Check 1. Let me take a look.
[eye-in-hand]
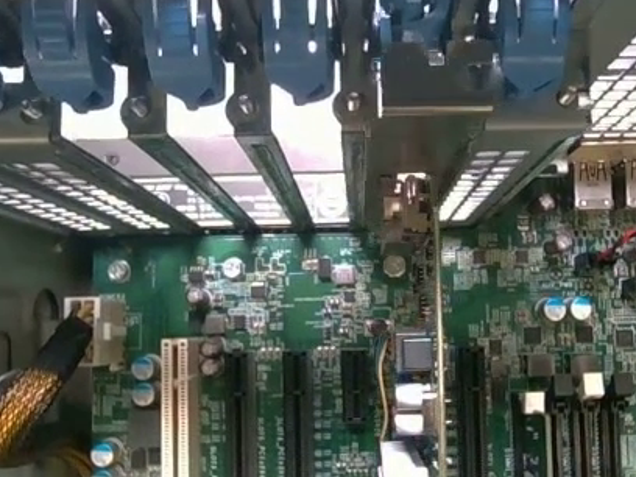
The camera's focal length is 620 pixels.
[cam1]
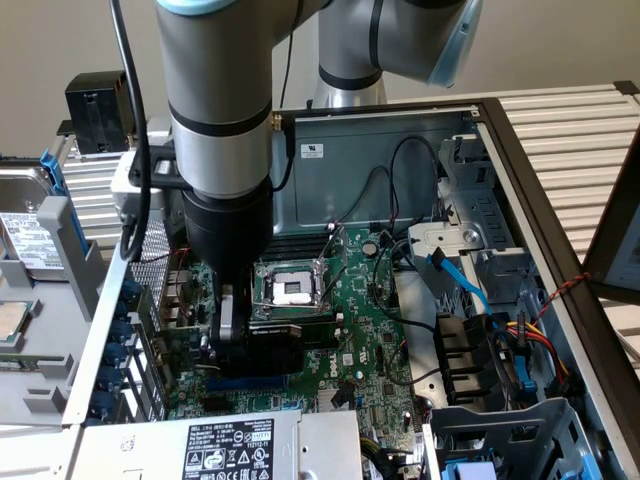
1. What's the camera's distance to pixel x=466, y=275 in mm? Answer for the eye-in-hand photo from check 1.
220 mm.
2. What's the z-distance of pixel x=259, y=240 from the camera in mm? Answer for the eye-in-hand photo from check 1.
228 mm.
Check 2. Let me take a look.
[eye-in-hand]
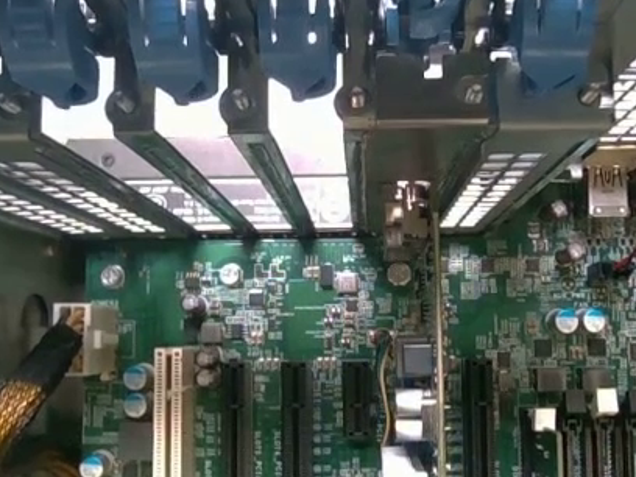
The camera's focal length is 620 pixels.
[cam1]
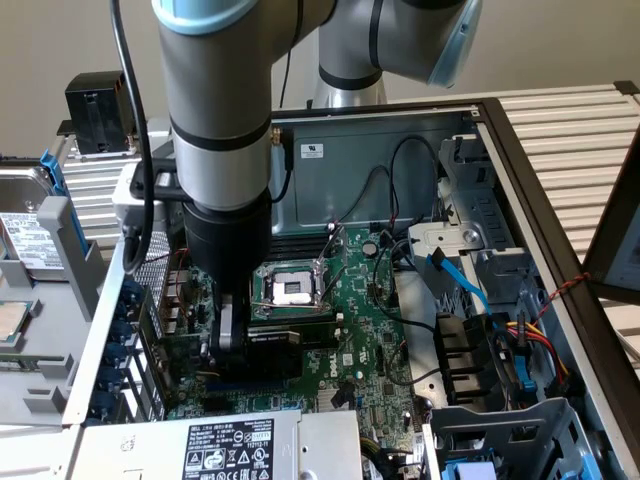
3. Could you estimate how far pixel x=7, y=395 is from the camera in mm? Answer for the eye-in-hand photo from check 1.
158 mm.
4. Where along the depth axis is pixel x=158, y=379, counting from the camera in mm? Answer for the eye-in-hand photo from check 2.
200 mm.
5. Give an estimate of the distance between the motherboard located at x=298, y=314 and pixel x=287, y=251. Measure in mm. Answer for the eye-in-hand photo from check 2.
22 mm.
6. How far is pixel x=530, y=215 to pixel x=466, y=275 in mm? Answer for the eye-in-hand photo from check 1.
32 mm.
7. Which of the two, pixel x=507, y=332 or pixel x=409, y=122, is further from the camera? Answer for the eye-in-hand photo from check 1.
Pixel x=507, y=332.
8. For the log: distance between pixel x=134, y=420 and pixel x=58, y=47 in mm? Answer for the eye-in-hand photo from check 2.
144 mm.
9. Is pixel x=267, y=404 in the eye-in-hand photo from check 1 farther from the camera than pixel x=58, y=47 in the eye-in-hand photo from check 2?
Yes.
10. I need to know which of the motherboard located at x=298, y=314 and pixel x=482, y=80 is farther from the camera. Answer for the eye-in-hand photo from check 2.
The motherboard located at x=298, y=314.
